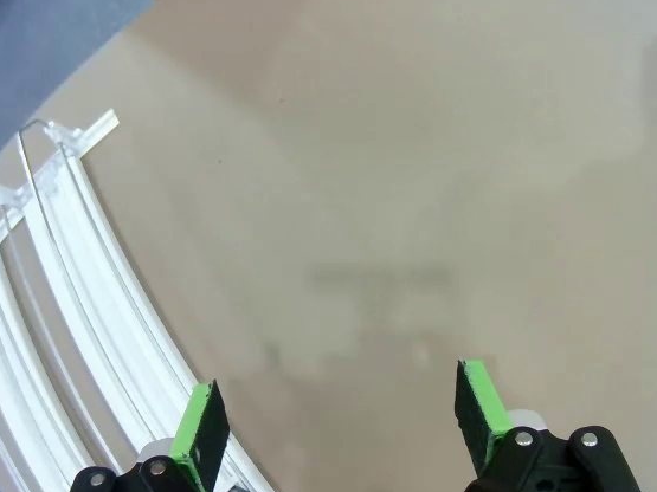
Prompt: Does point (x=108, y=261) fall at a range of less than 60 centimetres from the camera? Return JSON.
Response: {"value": true}

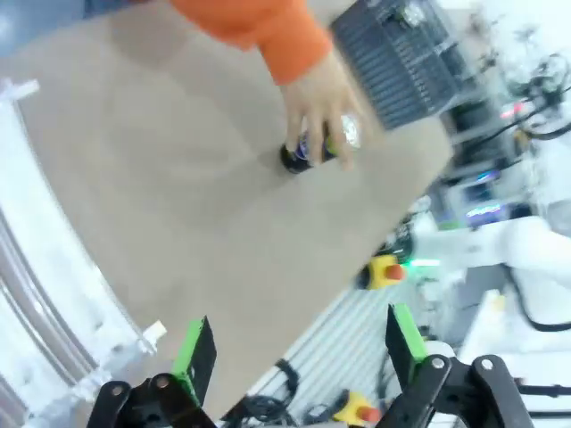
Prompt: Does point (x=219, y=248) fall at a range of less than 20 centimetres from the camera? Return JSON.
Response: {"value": false}

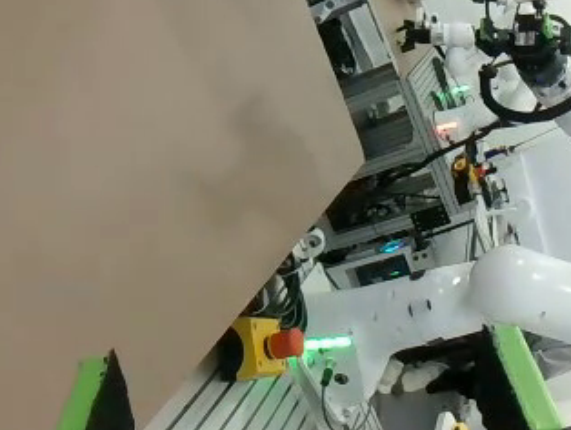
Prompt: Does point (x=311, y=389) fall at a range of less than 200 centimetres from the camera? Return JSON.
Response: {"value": true}

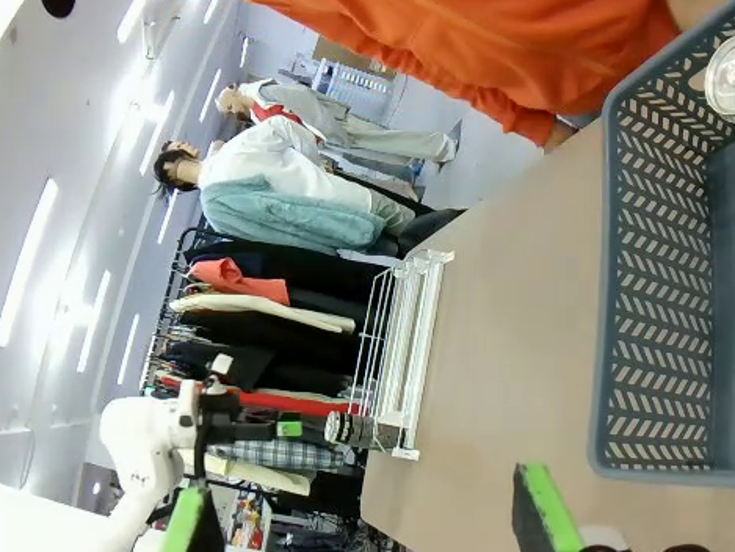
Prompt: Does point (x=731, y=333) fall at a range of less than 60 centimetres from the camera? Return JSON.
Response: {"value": true}

